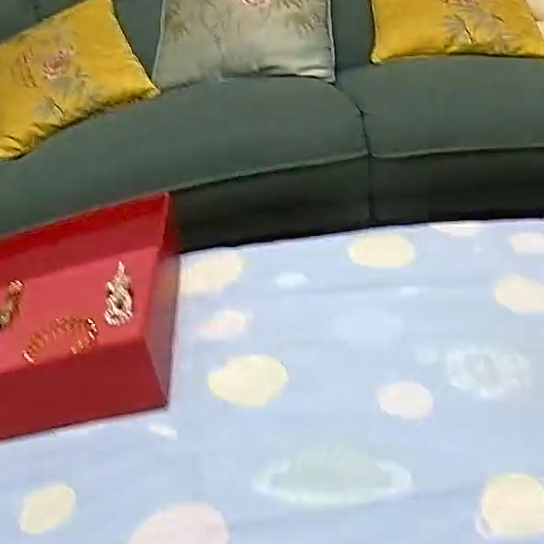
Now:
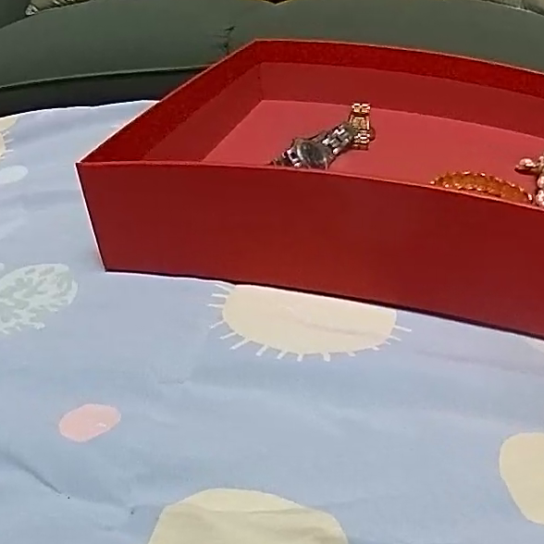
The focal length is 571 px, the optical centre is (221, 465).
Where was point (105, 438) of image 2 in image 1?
out of view
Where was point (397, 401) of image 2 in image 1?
out of view
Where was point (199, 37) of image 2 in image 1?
out of view
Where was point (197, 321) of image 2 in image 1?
out of view
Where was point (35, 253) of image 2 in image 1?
out of view
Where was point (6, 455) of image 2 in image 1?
out of view
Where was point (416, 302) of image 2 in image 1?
out of view
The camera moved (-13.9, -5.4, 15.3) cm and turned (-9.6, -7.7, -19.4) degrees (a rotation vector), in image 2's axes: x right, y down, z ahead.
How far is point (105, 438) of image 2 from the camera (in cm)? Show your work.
Same point in image 1: out of view, so can't triangulate
Estimated depth ~ 16.7 cm
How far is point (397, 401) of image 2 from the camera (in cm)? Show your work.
Same point in image 1: out of view, so can't triangulate
Estimated depth ~ 16.4 cm
